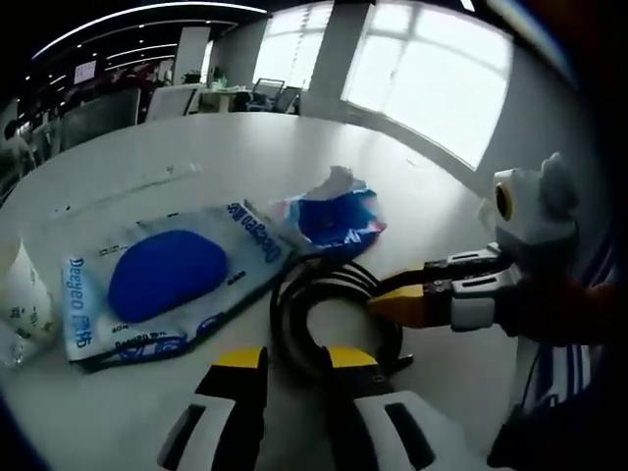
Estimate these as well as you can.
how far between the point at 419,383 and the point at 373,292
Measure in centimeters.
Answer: 9.8 cm
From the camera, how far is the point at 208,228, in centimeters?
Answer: 19.3 cm
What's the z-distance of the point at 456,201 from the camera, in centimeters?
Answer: 56.7 cm
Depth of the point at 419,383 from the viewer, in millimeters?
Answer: 133 mm
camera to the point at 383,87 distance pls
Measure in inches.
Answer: 68.4 in
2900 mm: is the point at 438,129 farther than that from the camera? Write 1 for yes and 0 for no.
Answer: 0
